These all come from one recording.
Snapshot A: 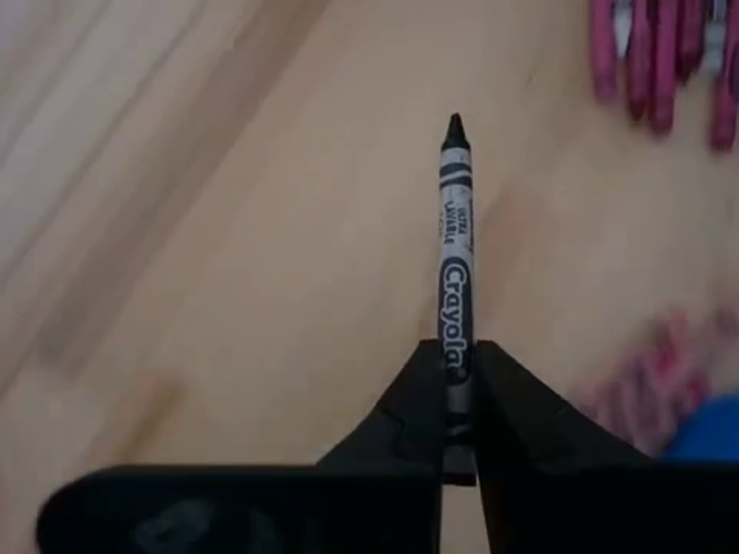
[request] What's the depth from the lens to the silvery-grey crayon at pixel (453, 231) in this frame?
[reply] Approx. 10.2 cm.
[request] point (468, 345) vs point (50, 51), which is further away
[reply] Point (50, 51).
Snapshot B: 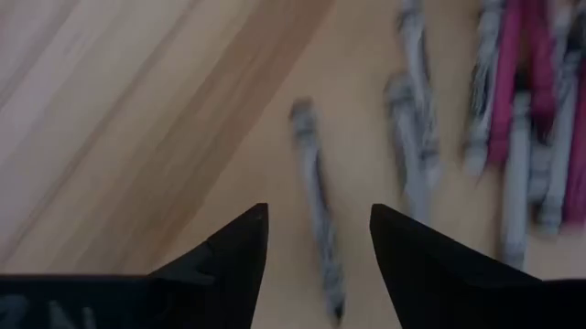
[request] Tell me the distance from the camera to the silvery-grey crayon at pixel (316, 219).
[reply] Approx. 12.4 cm.
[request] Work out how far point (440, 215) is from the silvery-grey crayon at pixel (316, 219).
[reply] Approx. 5.5 cm.
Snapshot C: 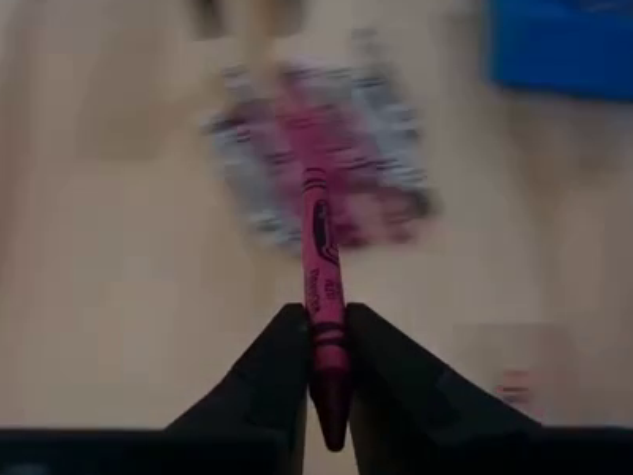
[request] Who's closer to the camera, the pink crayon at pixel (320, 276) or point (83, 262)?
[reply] The pink crayon at pixel (320, 276).
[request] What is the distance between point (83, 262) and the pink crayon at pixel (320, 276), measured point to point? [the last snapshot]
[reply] Approx. 16.0 cm.
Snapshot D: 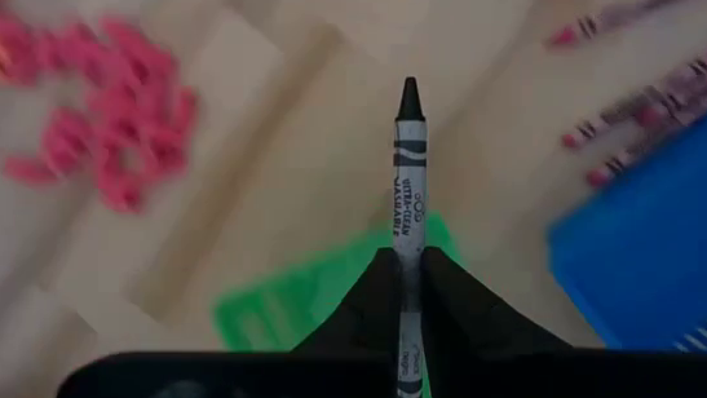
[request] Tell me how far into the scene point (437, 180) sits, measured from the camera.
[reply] Approx. 22.9 cm.
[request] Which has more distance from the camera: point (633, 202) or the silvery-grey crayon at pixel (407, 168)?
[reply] Point (633, 202).
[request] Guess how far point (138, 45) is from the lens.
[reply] Approx. 22.7 cm.
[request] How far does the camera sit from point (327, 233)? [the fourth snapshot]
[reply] Approx. 23.9 cm.
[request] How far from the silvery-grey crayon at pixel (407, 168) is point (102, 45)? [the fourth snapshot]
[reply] Approx. 21.2 cm.
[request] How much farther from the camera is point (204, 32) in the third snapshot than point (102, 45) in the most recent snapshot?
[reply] 6.3 cm.
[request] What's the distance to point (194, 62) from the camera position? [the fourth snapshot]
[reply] Approx. 23.2 cm.
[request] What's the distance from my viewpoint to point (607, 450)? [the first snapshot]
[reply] Approx. 5.9 cm.
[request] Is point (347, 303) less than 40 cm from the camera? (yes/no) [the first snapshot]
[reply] Yes.
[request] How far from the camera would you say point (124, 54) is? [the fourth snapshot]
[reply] Approx. 22.6 cm.
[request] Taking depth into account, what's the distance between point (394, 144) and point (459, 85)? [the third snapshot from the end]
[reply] Approx. 4.1 cm.
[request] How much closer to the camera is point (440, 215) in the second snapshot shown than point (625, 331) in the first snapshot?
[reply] 6.3 cm.
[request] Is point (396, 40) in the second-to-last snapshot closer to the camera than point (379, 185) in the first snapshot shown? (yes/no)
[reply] No.
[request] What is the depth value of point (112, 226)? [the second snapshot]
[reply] Approx. 11.7 cm.
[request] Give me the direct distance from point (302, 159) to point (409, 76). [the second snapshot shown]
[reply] Approx. 6.0 cm.
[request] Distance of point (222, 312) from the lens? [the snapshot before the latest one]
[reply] Approx. 22.1 cm.
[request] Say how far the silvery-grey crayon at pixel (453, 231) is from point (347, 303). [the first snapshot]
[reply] Approx. 10.7 cm.
